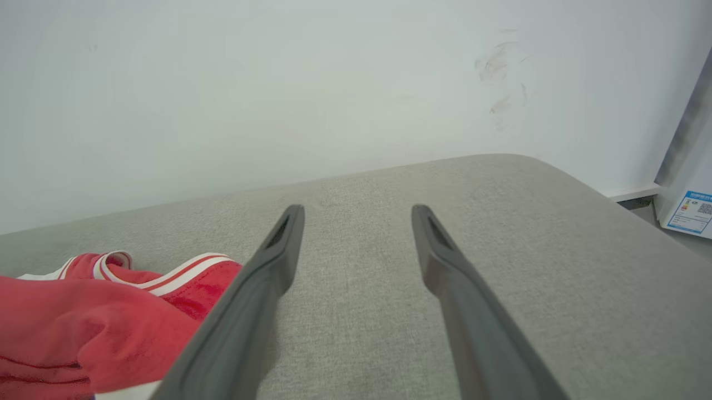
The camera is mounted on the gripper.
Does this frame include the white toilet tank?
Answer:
No
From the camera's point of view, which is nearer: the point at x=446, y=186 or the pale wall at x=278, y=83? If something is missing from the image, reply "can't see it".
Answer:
The point at x=446, y=186
